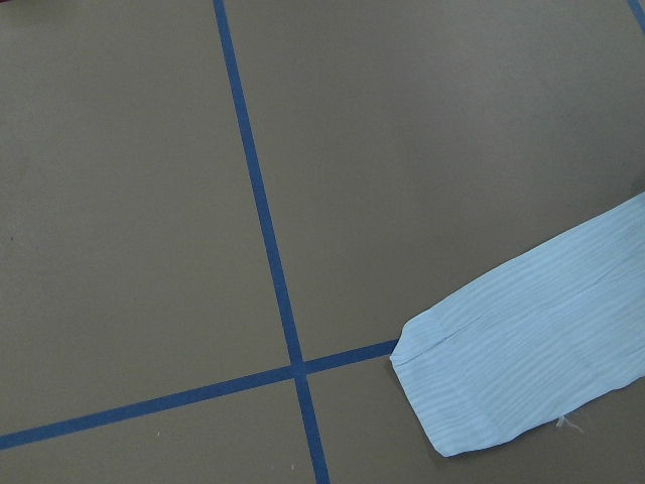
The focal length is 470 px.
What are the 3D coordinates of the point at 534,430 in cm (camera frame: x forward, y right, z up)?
(35.9, 16.2, -14.2)

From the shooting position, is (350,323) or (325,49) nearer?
(350,323)

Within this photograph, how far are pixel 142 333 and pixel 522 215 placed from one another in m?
0.329

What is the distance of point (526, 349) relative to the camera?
37.1cm

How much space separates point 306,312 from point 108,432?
0.175 meters

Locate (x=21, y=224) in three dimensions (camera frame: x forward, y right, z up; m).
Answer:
(0.392, -0.253, 0.017)

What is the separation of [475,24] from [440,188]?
0.172m

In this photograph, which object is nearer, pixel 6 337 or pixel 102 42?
pixel 6 337

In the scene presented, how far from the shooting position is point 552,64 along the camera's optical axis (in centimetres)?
43.9

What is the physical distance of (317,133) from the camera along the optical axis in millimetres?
417

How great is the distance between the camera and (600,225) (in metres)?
0.399

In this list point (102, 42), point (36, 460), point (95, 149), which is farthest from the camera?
point (102, 42)

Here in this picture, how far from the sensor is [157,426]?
0.356m

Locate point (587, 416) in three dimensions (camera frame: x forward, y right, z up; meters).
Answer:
(0.362, 0.204, -0.133)

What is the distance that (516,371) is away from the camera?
36.7 cm

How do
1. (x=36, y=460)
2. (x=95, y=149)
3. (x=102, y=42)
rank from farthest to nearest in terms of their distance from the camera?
1. (x=102, y=42)
2. (x=95, y=149)
3. (x=36, y=460)

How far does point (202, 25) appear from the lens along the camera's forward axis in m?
0.443

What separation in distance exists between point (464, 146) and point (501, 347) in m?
0.175

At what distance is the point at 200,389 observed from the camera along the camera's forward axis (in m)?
0.363

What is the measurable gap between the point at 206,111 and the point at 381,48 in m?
0.173

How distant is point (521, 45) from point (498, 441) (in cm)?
35.3

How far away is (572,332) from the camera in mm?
375

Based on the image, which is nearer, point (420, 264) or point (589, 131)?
point (420, 264)
